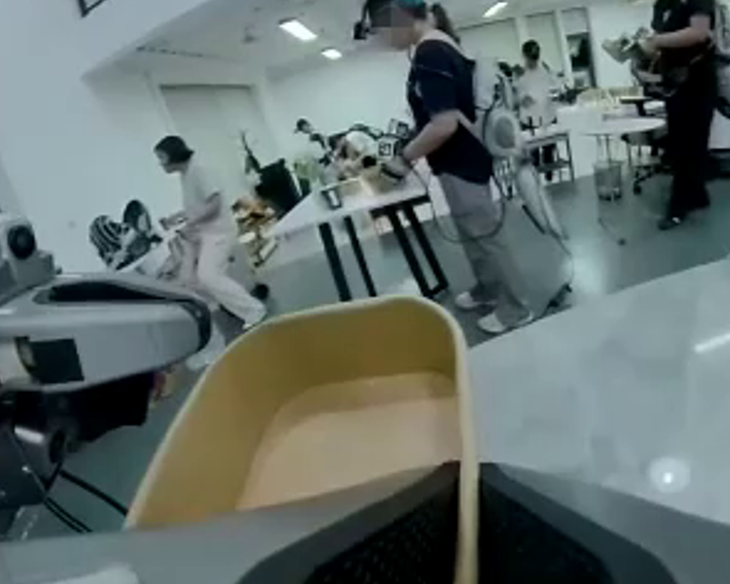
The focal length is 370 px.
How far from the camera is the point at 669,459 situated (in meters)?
0.25

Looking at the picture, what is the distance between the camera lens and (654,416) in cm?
29.4

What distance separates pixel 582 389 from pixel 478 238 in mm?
1073

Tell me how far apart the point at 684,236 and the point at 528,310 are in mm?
1100

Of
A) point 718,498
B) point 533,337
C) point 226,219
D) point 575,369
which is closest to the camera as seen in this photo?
point 718,498

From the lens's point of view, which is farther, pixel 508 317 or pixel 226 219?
pixel 226 219

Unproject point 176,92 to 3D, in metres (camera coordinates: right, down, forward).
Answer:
(-2.583, -2.535, 4.630)

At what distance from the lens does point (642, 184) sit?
2303 mm

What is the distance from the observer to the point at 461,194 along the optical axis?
1293 millimetres

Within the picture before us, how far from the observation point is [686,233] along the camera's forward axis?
1574 mm

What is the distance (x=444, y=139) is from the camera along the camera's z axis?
1178 mm

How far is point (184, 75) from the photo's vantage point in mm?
4580

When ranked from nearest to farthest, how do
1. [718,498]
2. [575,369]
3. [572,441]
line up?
1. [718,498]
2. [572,441]
3. [575,369]

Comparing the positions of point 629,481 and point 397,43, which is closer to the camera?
point 629,481

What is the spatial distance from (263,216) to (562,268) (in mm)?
4634

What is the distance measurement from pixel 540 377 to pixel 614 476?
0.16 m

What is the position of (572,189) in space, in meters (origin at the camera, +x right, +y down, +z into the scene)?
(1.712, -0.889, 2.756)

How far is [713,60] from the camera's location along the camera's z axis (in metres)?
1.17

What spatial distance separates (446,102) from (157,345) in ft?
3.85

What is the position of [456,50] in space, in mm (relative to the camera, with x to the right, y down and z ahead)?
(264, -807, 1094)

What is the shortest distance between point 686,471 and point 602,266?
69.42 inches

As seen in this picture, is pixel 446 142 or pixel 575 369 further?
pixel 446 142

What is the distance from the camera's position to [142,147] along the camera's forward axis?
11.988 feet
